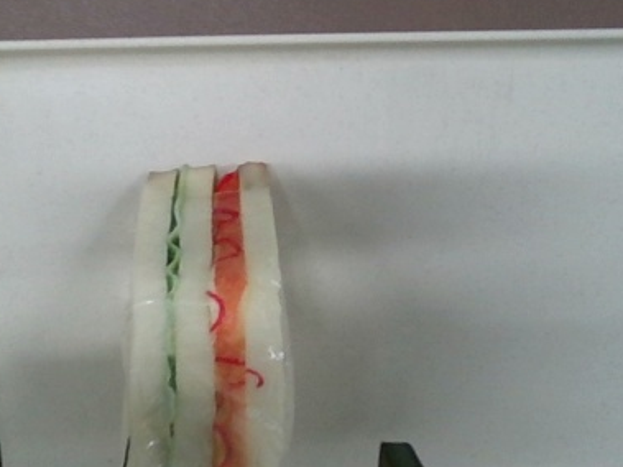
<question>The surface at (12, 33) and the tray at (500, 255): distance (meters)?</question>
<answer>approximately 0.212 m</answer>
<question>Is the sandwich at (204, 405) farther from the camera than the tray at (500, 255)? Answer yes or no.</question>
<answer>no</answer>
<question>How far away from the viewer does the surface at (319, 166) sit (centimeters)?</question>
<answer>approximately 25.4 cm</answer>
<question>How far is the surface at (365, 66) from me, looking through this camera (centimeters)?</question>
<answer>approximately 24.8 cm</answer>
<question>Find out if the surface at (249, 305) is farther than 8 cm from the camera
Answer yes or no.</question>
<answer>yes</answer>
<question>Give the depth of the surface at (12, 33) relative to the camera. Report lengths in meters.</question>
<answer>approximately 0.229 m</answer>
